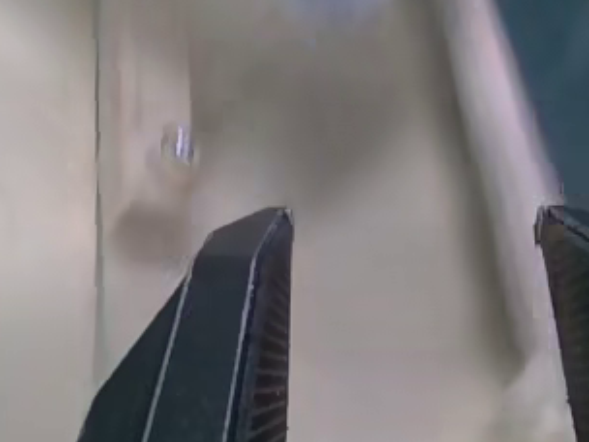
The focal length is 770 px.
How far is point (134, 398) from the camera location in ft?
0.218

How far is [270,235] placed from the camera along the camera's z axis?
3.39 inches

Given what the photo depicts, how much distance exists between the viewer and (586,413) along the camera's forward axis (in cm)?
8.5

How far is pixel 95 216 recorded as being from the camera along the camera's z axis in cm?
21.1

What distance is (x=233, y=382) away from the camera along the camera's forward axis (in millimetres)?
66

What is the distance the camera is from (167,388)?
0.219ft

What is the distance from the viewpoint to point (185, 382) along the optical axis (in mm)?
67
